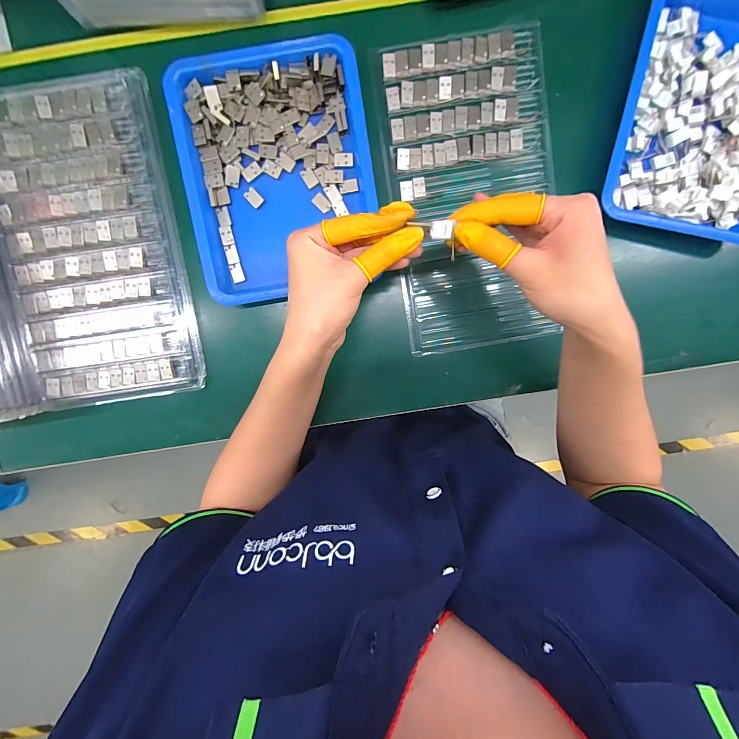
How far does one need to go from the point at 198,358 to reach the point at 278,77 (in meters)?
0.275

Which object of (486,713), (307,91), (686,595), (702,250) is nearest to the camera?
(486,713)

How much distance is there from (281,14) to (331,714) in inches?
19.54

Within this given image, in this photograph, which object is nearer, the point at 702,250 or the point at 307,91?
the point at 307,91

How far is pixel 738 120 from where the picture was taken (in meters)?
0.319

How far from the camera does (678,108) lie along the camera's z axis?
12.82 inches

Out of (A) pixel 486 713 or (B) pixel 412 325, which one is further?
(B) pixel 412 325

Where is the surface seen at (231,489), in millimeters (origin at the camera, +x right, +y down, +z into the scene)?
(-125, 108, 305)

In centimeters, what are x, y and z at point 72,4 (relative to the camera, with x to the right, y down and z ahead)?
(-25.2, -31.0, 28.7)

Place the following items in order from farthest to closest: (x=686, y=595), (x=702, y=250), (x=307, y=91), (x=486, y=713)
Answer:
(x=702, y=250)
(x=307, y=91)
(x=686, y=595)
(x=486, y=713)

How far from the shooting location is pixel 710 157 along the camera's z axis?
326 mm

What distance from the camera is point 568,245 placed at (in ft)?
0.684

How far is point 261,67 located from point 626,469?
1.603ft

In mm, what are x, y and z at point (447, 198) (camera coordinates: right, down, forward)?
(78, -171, 337)

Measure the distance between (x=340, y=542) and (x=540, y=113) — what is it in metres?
0.415

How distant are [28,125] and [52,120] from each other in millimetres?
22

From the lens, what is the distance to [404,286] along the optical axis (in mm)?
348

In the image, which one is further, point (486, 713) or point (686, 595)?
point (686, 595)

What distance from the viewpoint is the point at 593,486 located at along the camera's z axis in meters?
0.332

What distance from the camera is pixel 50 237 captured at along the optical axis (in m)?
0.323

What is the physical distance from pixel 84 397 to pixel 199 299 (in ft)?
0.505

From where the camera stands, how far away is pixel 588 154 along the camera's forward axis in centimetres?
32.3

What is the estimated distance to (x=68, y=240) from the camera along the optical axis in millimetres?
325
